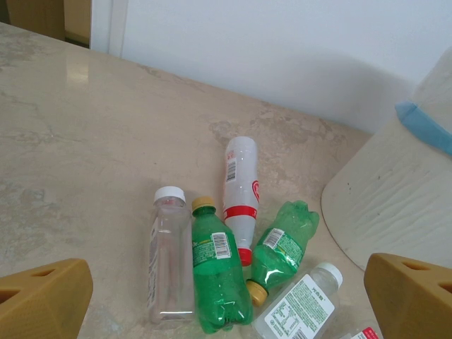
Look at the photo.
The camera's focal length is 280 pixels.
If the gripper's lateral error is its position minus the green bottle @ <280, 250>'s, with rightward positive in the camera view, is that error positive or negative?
negative

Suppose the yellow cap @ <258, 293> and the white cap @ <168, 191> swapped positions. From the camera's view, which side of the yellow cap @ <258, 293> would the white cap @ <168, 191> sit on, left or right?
right

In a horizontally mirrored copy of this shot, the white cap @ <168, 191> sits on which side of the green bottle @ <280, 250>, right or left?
right

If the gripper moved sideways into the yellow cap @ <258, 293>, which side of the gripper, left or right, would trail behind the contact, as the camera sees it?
left

